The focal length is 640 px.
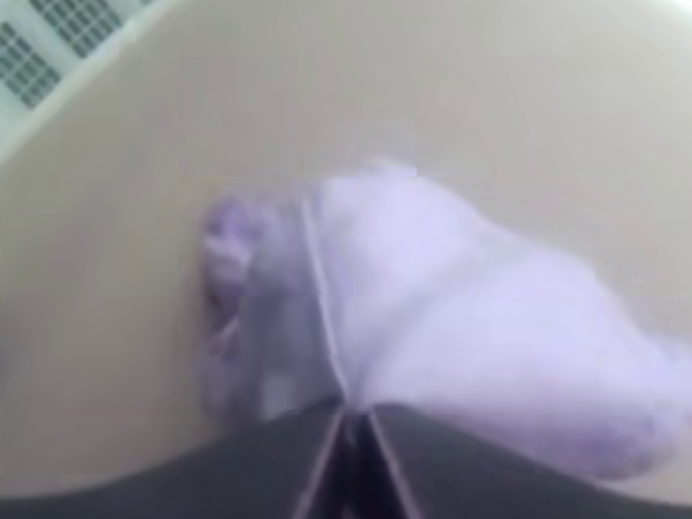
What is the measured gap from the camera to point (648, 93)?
0.40 m

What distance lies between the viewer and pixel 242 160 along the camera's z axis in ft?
1.67

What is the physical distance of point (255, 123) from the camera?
1.710 feet

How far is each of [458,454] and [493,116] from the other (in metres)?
0.40

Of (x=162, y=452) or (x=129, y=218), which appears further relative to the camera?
(x=129, y=218)

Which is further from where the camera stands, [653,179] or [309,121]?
[309,121]

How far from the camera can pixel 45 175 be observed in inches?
23.94

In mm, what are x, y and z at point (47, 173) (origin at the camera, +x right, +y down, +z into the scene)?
(-309, -87, 607)

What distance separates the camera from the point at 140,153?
0.56 m

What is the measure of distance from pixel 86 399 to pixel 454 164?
32.9 centimetres

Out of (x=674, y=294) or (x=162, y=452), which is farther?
(x=162, y=452)

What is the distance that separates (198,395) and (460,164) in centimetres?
24.0

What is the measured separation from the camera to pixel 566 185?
15.58 inches

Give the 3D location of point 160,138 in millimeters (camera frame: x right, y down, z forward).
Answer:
(-169, -110, 560)

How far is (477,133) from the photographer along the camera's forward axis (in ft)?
1.44

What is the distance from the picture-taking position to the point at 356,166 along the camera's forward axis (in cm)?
46.4

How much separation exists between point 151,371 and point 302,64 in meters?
0.28
